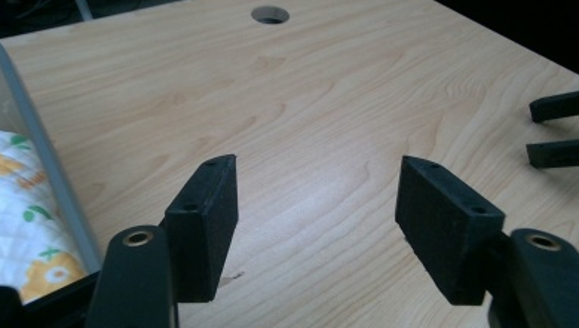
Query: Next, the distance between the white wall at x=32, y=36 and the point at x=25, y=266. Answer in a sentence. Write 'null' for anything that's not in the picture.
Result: null
